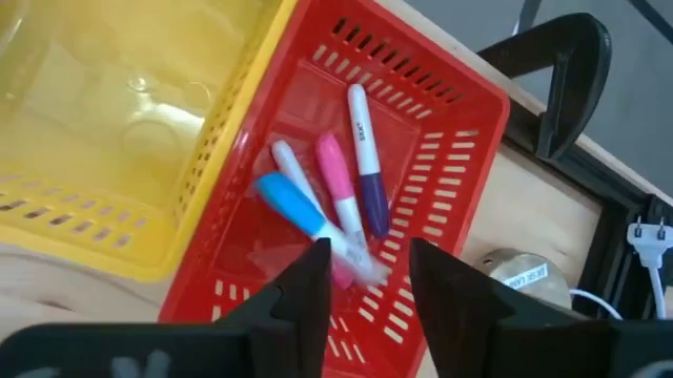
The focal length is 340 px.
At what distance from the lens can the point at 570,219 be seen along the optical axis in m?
0.269

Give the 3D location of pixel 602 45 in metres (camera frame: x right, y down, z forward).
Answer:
(0.162, -0.089, 0.208)

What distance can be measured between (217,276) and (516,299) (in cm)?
14.5

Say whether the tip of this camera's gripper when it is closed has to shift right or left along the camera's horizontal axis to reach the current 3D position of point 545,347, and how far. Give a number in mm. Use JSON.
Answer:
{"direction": "right", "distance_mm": 18}

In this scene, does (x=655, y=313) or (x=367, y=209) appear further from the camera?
(x=655, y=313)

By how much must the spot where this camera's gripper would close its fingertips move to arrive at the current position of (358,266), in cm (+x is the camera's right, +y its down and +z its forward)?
(0.1, 2.4, 8.4)

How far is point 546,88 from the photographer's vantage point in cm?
25.2

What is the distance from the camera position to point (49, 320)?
0.505 ft

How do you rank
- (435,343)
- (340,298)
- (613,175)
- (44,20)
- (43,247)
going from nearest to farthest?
(435,343)
(43,247)
(44,20)
(340,298)
(613,175)

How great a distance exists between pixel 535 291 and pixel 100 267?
0.832 ft

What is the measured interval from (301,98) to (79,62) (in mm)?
102

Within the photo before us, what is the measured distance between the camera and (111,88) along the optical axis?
0.512 feet

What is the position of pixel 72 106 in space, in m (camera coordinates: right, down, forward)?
(-0.119, -0.037, 0.151)

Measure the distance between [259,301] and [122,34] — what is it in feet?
0.509

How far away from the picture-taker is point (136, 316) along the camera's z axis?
166 millimetres

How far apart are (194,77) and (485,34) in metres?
1.407

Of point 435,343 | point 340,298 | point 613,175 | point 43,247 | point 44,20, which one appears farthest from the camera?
point 613,175

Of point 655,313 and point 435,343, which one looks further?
point 655,313

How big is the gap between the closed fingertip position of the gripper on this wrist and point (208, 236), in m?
0.066

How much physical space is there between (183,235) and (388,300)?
112mm

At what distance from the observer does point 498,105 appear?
169mm

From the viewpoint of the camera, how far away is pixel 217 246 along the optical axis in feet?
0.570

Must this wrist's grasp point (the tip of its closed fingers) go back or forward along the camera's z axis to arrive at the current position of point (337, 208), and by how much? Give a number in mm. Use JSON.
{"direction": "forward", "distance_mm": 81}

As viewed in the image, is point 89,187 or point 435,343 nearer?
point 435,343

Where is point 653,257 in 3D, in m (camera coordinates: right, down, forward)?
(0.244, 0.052, 0.262)

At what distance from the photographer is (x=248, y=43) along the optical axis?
17.2 centimetres

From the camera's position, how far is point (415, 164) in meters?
0.209
